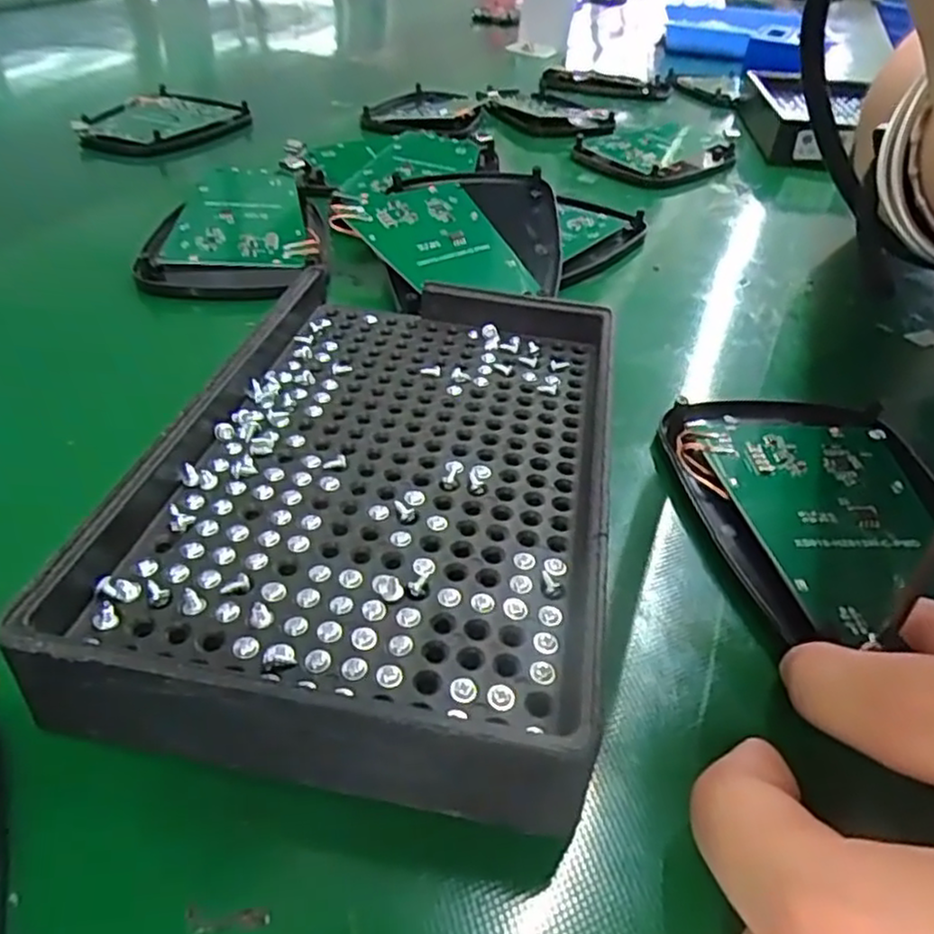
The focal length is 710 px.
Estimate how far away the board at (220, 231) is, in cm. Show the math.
Opposite edges: (137, 256), (326, 240)
True span ≈ 7.2 cm
Span in pixels = √((326 − 137)² + (256 − 240)²) = 190 px
Depth = focal length × true span / span in pixels = 710 × 7.2 / 190 = 26.9 cm
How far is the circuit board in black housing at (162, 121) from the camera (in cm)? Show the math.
Opposite edges: (103, 153), (244, 101)
True span ≈ 8.0 cm
Span in pixels = √((244 − 103)² + (153 − 101)²) = 150 px
Depth = focal length × true span / span in pixels = 710 × 8.0 / 150 = 37.9 cm
